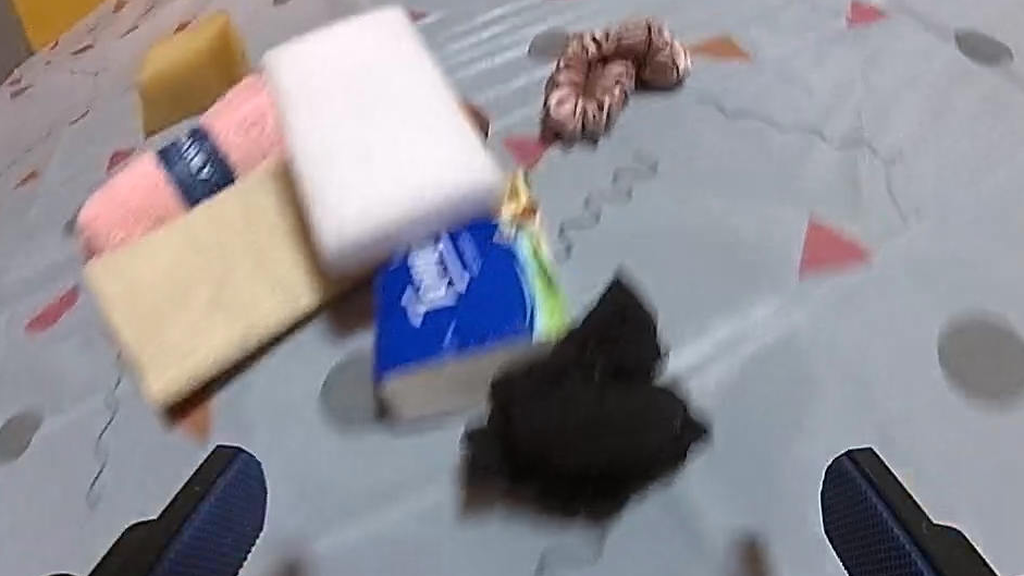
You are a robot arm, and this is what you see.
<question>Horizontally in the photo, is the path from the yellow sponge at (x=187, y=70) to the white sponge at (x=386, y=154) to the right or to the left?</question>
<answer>right</answer>
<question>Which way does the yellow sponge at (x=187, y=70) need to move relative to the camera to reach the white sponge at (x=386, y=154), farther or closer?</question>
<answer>closer</answer>
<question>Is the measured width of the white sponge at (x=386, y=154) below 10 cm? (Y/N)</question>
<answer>Y</answer>
